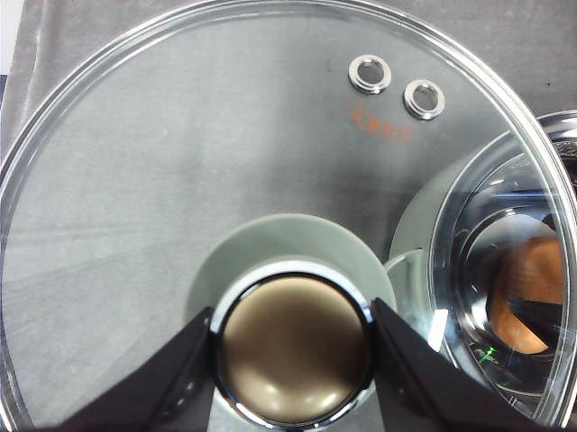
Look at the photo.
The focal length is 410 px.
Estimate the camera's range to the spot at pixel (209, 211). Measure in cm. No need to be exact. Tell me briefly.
About 43 cm.

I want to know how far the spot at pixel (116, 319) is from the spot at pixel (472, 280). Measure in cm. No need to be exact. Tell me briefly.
Estimated: 34 cm.

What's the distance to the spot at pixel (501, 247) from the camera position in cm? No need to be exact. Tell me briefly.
Looks like 37 cm.

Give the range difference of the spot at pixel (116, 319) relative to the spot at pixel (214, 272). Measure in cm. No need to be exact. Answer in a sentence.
The spot at pixel (116, 319) sits 29 cm further back.

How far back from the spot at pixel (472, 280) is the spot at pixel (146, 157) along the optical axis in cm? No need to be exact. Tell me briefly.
Roughly 7 cm farther from the camera.

